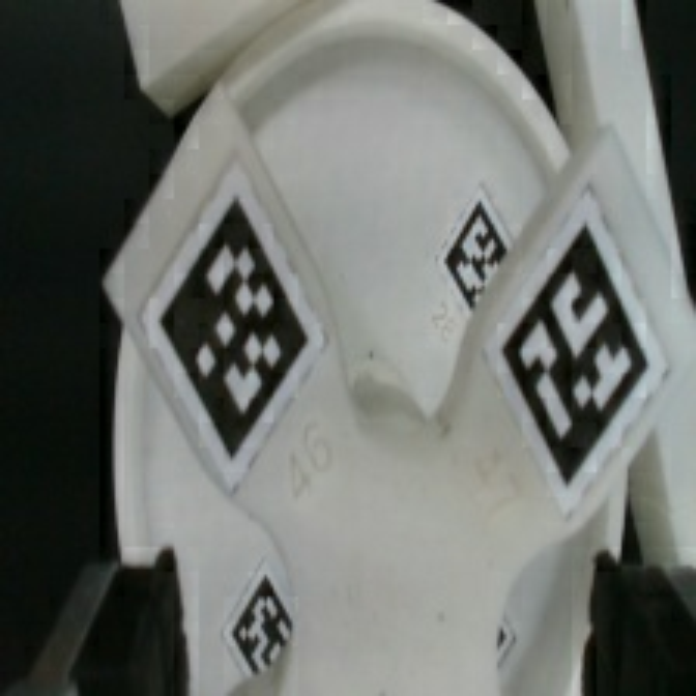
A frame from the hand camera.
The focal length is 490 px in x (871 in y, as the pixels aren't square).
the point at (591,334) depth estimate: 0.091 metres
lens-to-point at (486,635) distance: 0.096 metres
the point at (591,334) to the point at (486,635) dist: 0.038 metres
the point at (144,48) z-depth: 0.173 metres
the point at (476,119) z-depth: 0.201 metres
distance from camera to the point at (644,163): 0.180 metres
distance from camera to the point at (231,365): 0.089 metres
